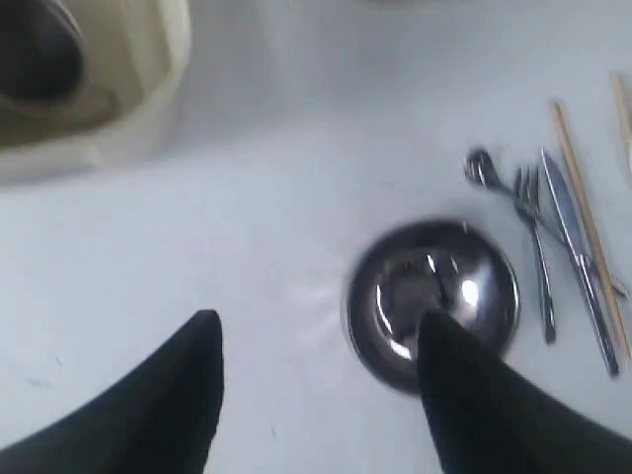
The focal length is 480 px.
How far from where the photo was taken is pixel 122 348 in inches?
12.56

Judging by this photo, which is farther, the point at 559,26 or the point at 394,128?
the point at 559,26

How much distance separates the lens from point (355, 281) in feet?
1.161

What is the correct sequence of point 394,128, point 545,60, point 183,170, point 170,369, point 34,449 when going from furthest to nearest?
point 545,60 → point 394,128 → point 183,170 → point 170,369 → point 34,449

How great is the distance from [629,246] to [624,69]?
0.157 m

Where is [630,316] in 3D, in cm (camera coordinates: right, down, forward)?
(25.9, 8.3, 40.2)

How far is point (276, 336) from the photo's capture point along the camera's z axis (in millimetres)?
345

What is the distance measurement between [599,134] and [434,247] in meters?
0.190

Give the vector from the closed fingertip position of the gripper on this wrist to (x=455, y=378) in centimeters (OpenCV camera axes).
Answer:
(2.5, -0.1, -2.8)

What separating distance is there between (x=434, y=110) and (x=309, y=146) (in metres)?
0.107

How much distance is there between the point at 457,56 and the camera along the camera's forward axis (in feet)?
1.299

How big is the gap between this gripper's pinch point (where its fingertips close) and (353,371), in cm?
25.2

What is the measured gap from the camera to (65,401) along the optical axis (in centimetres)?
30.8

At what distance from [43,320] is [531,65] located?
41.4 centimetres

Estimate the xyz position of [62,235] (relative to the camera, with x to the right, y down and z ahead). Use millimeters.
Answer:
(-163, 13, 317)

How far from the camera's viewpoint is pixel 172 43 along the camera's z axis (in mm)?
343

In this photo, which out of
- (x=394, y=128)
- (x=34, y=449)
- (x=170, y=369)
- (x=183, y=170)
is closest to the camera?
(x=34, y=449)

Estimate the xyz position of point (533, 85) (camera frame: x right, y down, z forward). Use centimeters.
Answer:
(18.3, -10.8, 41.0)

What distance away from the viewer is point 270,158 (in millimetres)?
356

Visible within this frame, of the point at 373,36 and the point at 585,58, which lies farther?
the point at 585,58

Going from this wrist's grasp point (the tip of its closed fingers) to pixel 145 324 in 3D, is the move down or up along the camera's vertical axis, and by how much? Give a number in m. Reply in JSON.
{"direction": "down", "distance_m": 0.041}

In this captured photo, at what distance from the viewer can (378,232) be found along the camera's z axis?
36.9 cm

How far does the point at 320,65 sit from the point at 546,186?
0.206 m

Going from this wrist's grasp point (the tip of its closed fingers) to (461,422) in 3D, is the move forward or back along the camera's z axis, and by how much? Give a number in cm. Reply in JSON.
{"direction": "back", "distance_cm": 3.1}

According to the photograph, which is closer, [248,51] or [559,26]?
[248,51]

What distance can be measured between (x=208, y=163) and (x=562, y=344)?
311 millimetres

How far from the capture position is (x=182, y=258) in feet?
1.095
